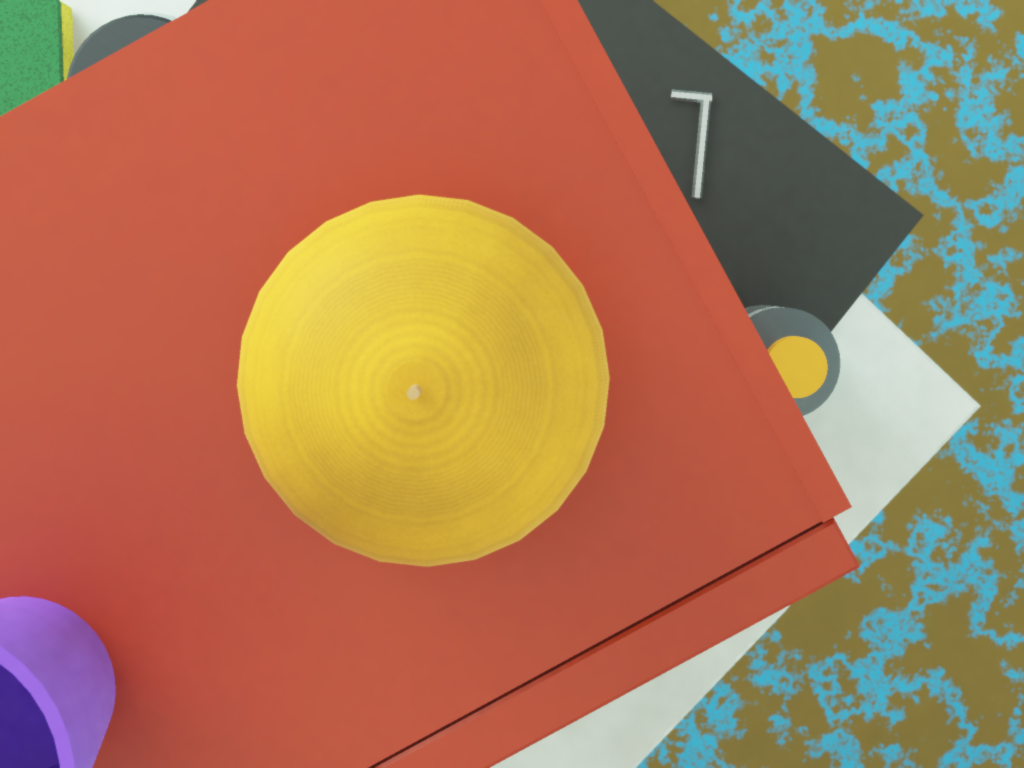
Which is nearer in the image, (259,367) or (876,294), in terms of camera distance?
(259,367)

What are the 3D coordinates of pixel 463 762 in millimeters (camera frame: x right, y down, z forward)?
(-12, 95, 486)

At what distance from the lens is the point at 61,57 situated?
41.01 inches

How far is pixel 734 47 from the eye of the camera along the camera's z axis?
1804 millimetres

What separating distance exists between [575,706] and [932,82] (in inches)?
55.86

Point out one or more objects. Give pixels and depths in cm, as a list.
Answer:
- hex key (701, 136): 107.1 cm

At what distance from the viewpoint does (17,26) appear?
1040 mm

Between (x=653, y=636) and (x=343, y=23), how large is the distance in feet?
0.56

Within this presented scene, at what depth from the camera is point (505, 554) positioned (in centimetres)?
48.3

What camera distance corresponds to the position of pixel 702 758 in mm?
1841

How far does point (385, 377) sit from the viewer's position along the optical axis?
1.324 feet

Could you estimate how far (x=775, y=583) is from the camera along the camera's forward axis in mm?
484

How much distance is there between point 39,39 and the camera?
3.412 feet

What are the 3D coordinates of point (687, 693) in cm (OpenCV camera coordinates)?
(9.9, 17.4, 109.3)

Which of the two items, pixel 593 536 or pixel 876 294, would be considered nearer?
pixel 593 536

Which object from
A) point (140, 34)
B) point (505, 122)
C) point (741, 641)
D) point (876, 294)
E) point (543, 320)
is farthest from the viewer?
point (876, 294)

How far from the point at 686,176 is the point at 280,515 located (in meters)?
0.63

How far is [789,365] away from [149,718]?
0.52m
